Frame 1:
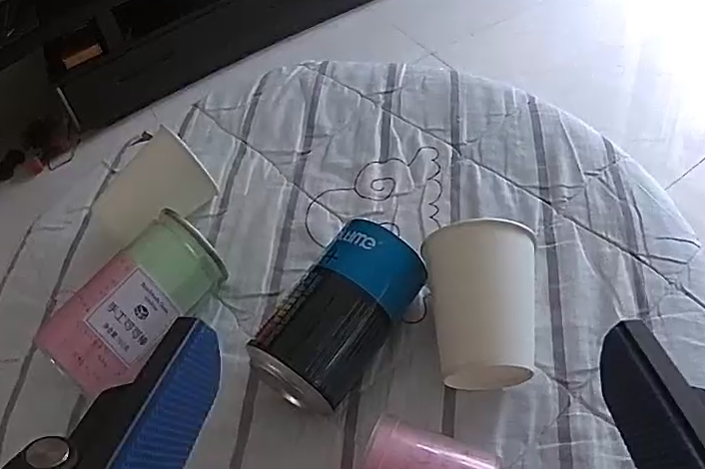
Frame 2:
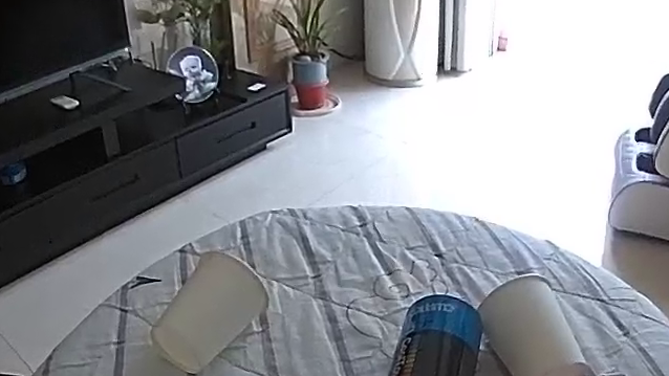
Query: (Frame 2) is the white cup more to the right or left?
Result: left
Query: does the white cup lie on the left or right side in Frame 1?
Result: right
